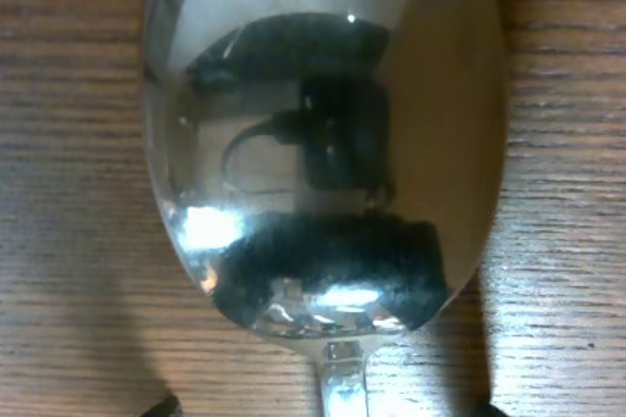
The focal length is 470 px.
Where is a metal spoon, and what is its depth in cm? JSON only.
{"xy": [327, 98], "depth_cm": 5.7}
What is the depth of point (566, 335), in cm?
8.4
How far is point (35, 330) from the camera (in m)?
0.084
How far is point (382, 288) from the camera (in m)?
0.064
